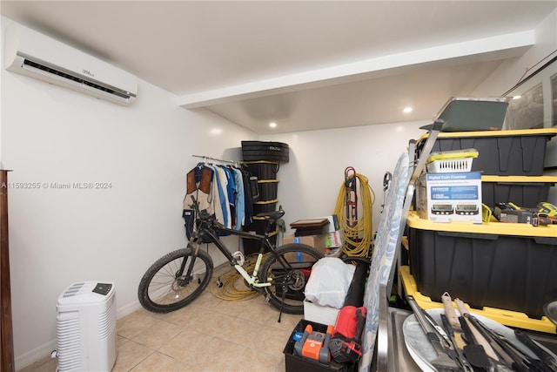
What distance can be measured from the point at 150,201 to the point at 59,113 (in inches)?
38.7

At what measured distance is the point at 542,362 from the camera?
56cm

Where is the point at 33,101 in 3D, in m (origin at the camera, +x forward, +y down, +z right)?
(1.45, -0.58, -1.69)

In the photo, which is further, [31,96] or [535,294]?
[31,96]

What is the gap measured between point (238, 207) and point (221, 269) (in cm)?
96

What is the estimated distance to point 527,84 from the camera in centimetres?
135

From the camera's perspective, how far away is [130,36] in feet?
4.80

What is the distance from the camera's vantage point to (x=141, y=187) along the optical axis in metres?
2.11

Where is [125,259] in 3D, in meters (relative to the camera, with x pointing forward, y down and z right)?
(1.97, 0.69, -1.43)

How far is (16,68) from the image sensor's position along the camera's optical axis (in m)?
1.33

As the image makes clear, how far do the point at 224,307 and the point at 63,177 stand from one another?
5.74 feet

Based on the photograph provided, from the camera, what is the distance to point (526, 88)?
1364mm

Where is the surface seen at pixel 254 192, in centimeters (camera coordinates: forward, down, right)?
(326, 11, -37)

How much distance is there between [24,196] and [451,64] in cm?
324

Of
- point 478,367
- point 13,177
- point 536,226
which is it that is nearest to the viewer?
point 478,367

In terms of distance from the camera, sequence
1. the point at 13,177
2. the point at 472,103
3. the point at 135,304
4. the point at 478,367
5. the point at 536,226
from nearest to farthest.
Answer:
1. the point at 478,367
2. the point at 536,226
3. the point at 472,103
4. the point at 13,177
5. the point at 135,304

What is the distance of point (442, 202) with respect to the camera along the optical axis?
89 cm

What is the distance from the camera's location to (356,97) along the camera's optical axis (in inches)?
97.8

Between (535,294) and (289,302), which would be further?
(289,302)

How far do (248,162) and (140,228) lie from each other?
71.2 inches

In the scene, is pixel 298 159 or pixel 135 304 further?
pixel 298 159

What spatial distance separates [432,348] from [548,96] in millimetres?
1521

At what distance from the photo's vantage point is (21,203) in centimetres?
141
